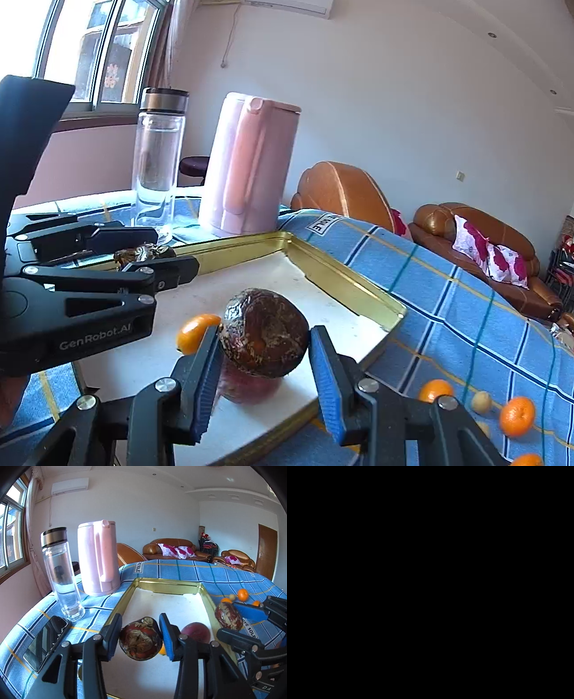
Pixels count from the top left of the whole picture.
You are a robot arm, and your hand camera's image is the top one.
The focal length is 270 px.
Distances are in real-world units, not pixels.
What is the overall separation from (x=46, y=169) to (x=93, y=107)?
54.1cm

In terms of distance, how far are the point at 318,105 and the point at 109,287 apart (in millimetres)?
2488

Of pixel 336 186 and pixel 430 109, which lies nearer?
pixel 336 186

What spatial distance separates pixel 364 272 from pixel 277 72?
91.21 inches

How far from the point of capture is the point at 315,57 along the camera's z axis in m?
2.090

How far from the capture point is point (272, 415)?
0.163 meters

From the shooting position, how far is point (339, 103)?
7.389 feet

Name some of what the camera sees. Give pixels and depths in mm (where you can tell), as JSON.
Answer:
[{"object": "pale round fruit", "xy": [483, 401]}, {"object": "small orange", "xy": [197, 332]}, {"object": "tray", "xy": [343, 285], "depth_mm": 320}]

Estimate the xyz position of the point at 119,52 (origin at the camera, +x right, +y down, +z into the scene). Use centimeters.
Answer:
(-117.2, -138.3, 140.3)

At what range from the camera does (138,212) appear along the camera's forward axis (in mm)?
338

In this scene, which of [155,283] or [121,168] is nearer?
[155,283]

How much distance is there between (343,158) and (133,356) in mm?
2485

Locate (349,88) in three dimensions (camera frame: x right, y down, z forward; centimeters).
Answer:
(58.0, -132.7, 219.2)

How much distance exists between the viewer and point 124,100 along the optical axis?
1.687 meters

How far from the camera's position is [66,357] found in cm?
6.7

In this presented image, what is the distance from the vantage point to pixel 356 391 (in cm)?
6.7

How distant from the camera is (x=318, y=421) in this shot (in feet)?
0.557

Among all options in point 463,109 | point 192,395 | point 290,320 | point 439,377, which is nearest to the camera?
point 192,395
